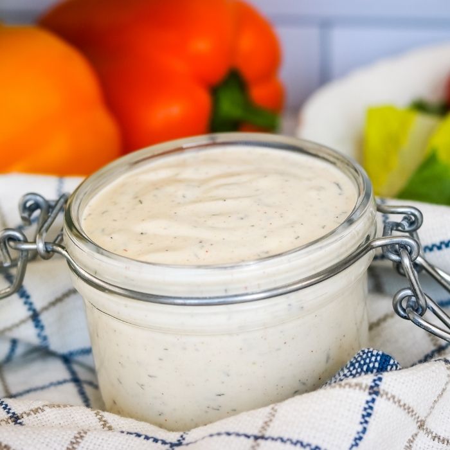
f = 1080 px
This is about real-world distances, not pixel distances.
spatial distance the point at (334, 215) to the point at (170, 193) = 0.05 m.
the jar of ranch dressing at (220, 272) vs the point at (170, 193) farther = The point at (170, 193).
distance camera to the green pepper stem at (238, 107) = 0.46 m.
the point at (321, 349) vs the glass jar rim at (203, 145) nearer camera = The point at (321, 349).
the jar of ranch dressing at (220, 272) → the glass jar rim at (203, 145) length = 0.08 m.
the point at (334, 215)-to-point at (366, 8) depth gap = 0.20 m.
